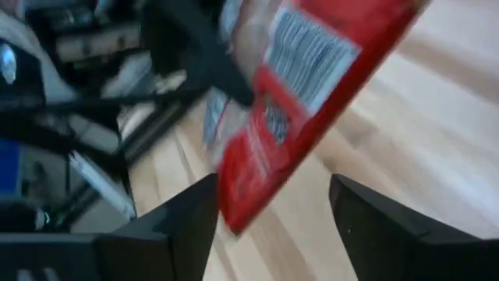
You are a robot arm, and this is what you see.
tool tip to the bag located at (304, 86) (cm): 4
